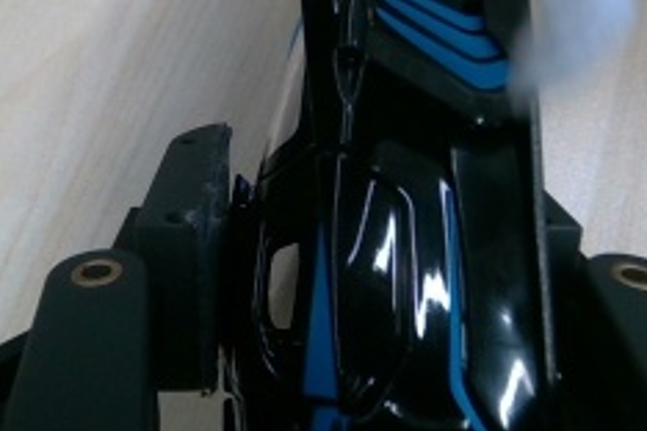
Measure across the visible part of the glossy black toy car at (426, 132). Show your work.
True size ≈ 3.4 cm
Endpoints: (271, 138), (534, 128)
Apparent size = √((534 − 271)² + (138 − 128)²) = 263 px
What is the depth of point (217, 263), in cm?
8.0
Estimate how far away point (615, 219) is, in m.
0.135
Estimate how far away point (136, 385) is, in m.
0.054
